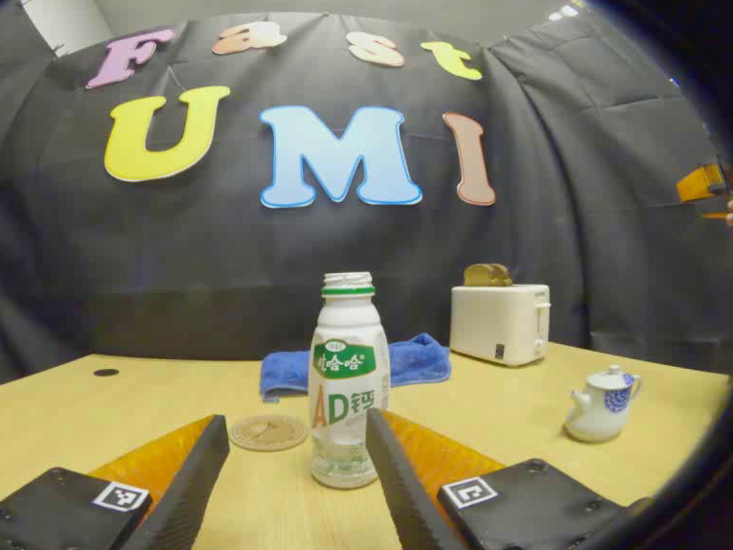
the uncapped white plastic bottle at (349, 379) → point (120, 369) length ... 596 millimetres
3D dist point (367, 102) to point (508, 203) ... 527 millimetres
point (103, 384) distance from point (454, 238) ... 880 millimetres
